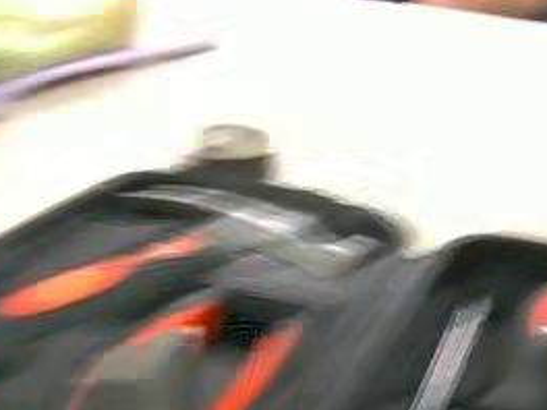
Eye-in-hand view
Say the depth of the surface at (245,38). 0.669m
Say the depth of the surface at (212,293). 0.273m
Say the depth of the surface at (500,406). 0.220m
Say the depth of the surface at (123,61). 0.583m
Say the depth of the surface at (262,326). 0.266m
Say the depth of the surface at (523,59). 0.635m
